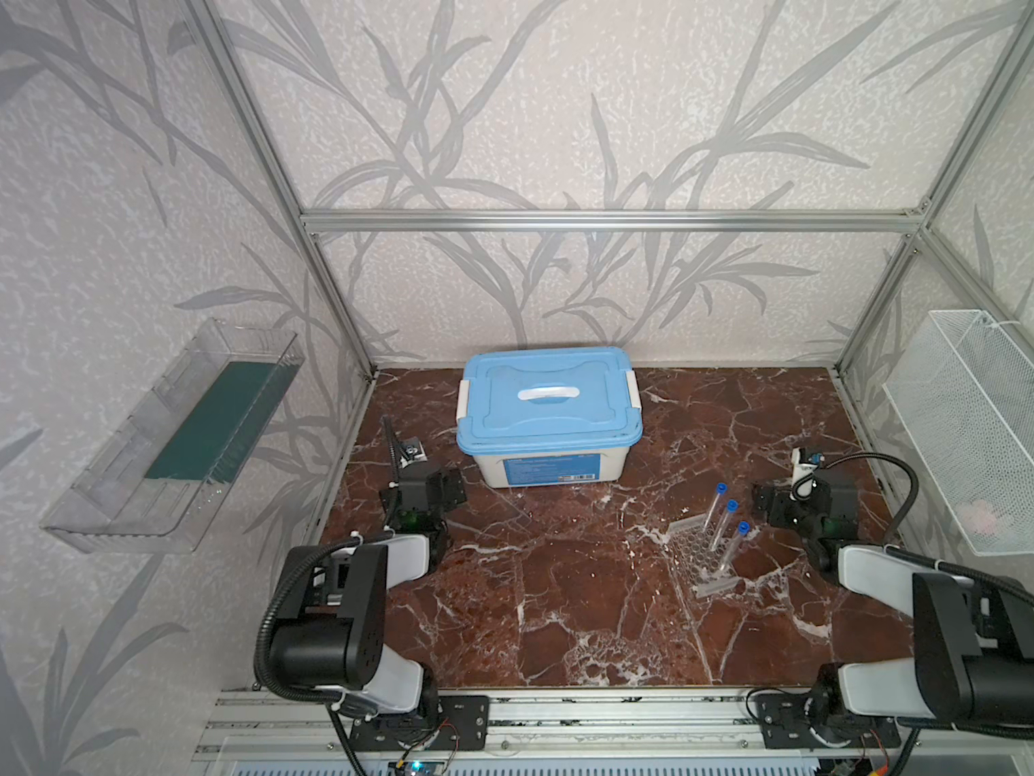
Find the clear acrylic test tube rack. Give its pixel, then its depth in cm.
(712, 572), 90.0 cm
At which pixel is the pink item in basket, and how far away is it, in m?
(979, 515), 0.740 m
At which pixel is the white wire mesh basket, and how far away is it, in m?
(1011, 445), 0.647 m
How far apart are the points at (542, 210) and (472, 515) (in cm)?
61.0
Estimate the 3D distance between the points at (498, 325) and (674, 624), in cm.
75.2
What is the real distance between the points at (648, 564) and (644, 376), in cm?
47.8
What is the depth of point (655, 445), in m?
1.094
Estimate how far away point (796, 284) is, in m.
1.114
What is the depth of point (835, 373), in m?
1.266
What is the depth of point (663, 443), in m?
1.099
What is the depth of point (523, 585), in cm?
89.1
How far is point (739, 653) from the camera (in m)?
0.823
